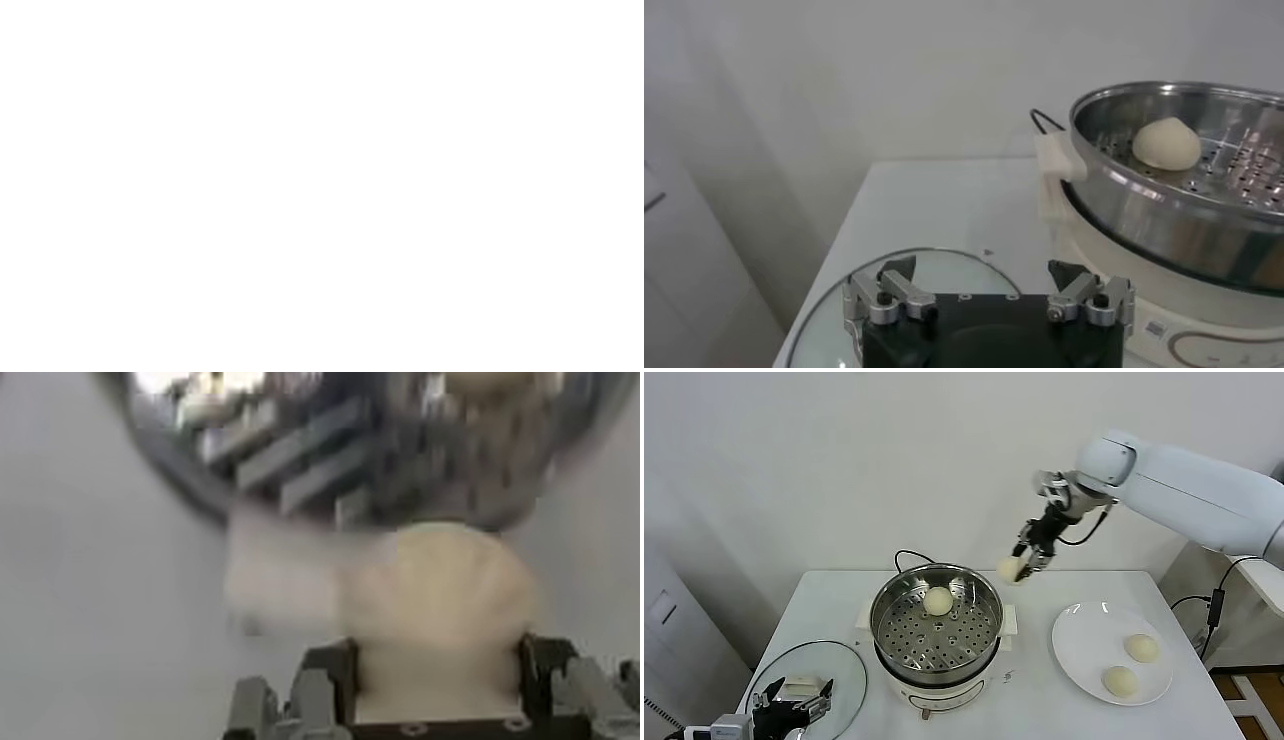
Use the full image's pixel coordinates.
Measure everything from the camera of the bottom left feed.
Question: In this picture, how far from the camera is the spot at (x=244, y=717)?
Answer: 17.3 centimeters

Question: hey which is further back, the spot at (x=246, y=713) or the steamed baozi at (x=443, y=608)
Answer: the steamed baozi at (x=443, y=608)

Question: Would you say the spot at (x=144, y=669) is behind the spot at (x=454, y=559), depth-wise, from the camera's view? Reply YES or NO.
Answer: YES

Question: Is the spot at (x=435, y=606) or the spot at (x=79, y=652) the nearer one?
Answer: the spot at (x=435, y=606)

